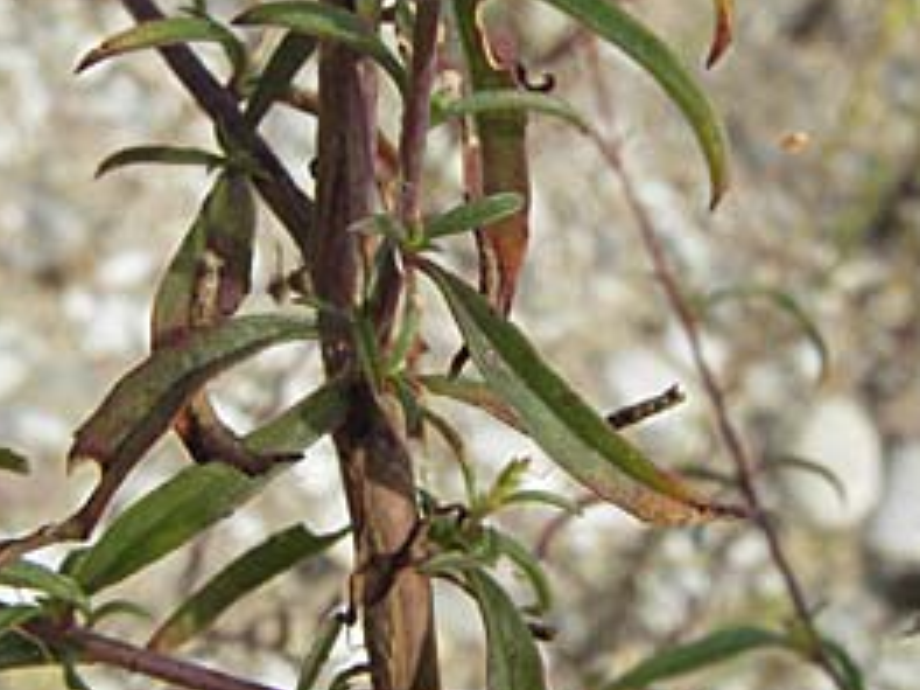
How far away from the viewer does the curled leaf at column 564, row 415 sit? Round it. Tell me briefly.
It's 36 cm away.
